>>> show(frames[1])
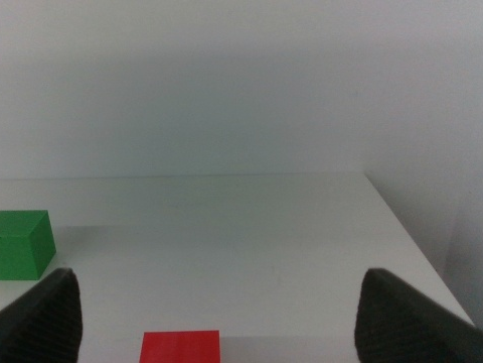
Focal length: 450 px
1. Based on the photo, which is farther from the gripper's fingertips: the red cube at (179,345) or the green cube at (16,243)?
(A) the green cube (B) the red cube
(A) the green cube
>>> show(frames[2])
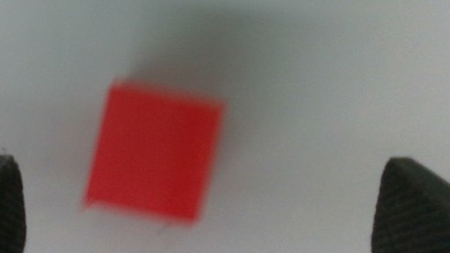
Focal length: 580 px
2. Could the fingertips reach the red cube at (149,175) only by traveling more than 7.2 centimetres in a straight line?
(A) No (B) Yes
(B) Yes
